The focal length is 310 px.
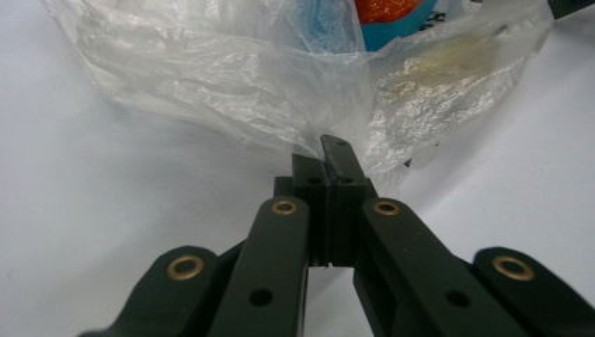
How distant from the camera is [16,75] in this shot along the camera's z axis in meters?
0.16

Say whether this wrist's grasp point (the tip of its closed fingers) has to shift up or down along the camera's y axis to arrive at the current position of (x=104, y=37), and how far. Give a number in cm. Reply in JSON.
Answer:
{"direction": "up", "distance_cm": 5.0}

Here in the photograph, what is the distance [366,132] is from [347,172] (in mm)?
35

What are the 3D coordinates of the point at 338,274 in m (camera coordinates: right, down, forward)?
(0.016, 0.041, 0.119)

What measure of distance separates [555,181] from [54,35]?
28.3 cm

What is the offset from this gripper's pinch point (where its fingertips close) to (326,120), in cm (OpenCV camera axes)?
(0.6, -1.3, 0.5)

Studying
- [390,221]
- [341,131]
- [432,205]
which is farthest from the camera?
[432,205]

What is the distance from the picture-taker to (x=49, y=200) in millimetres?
125

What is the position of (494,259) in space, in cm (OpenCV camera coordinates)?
(3.9, 1.8, 6.0)

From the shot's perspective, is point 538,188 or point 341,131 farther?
point 538,188

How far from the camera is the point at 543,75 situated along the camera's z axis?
7.73 inches

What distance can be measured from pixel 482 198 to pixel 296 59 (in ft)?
0.36

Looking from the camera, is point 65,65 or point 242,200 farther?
point 65,65

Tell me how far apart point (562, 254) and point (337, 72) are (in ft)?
0.42

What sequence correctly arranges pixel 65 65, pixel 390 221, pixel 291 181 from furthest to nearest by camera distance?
pixel 65 65, pixel 291 181, pixel 390 221

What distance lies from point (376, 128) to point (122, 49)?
4.28 inches

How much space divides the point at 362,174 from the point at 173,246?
0.08 m

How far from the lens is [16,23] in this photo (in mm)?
173

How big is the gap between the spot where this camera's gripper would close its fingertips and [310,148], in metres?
0.004

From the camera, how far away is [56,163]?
13.4 centimetres

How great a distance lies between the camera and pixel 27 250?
0.11 meters

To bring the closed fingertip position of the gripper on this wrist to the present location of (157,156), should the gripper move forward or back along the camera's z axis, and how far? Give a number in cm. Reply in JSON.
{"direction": "forward", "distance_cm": 3.2}

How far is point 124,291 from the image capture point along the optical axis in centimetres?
11.1

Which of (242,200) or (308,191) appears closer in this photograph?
(308,191)

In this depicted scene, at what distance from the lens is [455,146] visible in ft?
0.52

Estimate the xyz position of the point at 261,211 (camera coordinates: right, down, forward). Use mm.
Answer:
(-9, 10, 75)

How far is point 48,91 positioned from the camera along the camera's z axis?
153mm
